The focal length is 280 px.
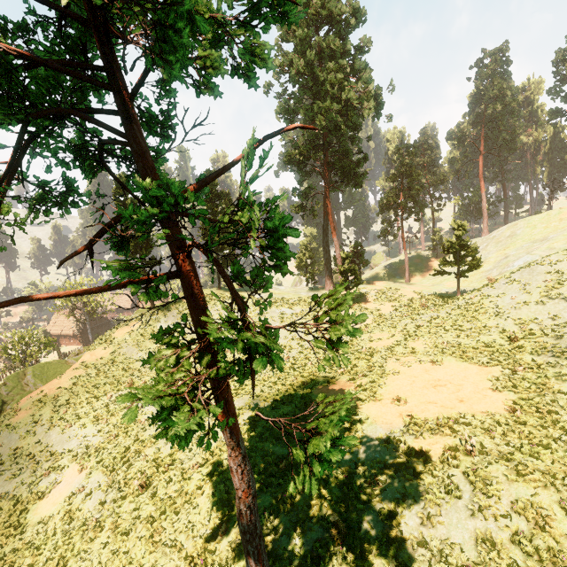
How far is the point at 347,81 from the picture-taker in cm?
3475

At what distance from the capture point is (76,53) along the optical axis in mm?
5492

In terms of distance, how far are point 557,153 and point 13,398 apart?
355 feet

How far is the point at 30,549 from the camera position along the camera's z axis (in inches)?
525

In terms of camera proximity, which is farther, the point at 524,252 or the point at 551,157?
the point at 551,157

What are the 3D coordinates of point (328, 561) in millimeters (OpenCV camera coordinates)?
(1403, 8710, 8891)

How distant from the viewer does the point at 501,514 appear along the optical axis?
26.4 ft

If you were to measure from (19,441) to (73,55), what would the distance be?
81.7 feet

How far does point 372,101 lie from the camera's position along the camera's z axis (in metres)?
31.6

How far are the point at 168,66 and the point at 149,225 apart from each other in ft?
6.72

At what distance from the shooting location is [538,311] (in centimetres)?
1767

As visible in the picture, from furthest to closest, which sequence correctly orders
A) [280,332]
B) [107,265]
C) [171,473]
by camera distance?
1. [280,332]
2. [171,473]
3. [107,265]

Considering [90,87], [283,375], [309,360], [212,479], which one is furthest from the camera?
[309,360]

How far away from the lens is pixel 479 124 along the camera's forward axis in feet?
201

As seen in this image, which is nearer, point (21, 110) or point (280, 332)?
point (21, 110)

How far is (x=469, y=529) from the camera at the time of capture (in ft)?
26.6

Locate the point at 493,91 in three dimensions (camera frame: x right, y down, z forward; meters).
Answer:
(39.38, -36.05, 53.28)

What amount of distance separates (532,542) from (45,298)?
40.7ft

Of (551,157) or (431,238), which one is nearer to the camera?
(431,238)

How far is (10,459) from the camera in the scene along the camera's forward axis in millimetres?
18328

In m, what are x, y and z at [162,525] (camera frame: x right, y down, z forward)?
(-5.05, 10.12, 11.84)

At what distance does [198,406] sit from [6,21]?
932 cm

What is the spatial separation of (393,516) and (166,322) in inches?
1161
